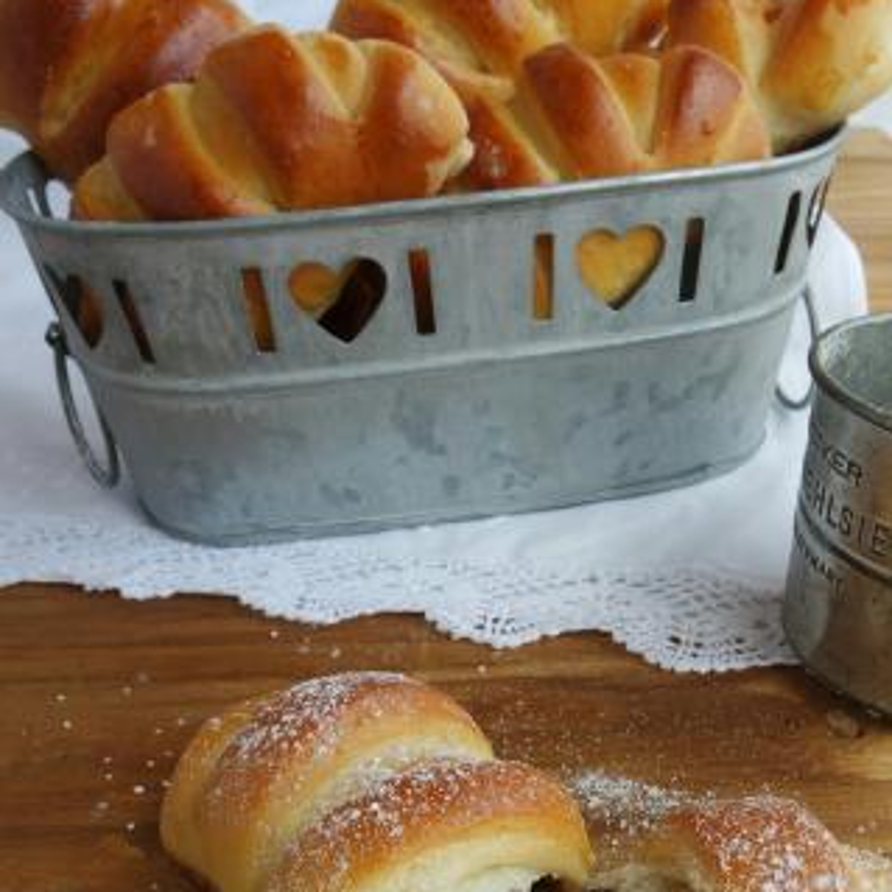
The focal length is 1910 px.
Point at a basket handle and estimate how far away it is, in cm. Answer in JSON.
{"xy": [74, 415], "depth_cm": 46.2}
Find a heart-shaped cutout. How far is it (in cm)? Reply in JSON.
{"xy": [339, 295], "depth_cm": 42.4}
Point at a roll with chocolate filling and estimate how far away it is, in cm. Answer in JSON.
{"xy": [376, 845], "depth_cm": 32.3}
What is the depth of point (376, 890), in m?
0.323
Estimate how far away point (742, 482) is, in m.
0.485
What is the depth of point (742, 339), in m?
0.461
